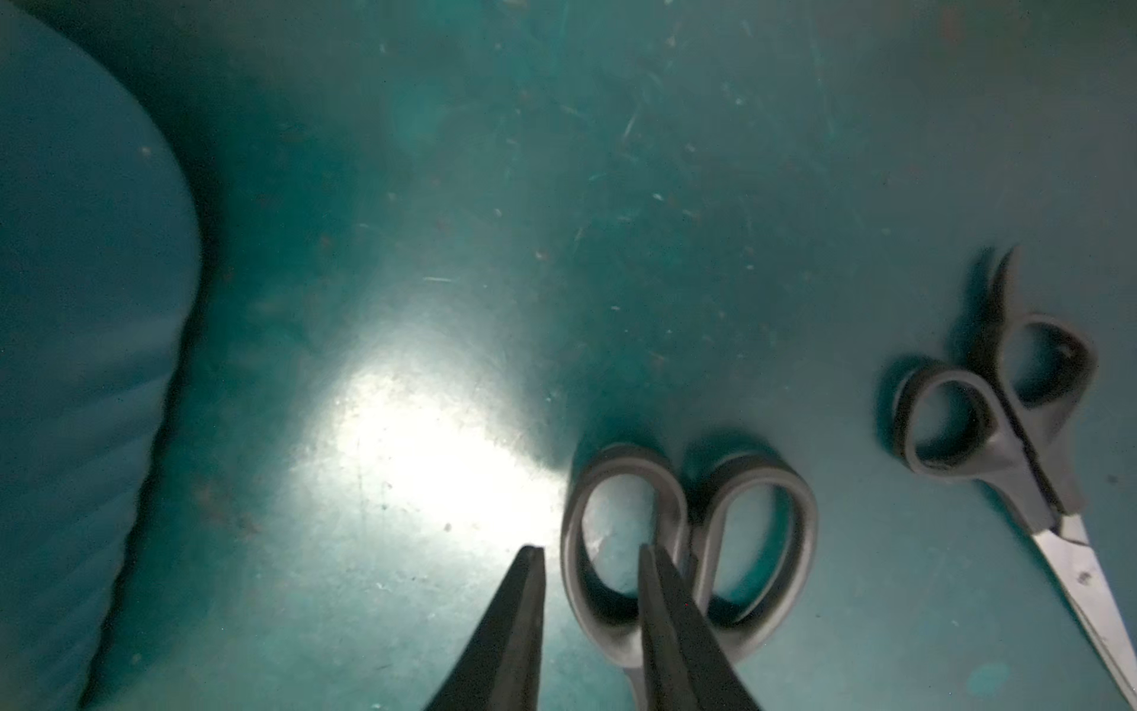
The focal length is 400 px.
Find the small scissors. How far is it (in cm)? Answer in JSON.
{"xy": [689, 529], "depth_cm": 11.6}
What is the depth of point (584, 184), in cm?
10.3
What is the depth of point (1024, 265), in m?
0.11
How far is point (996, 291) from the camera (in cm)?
10.7
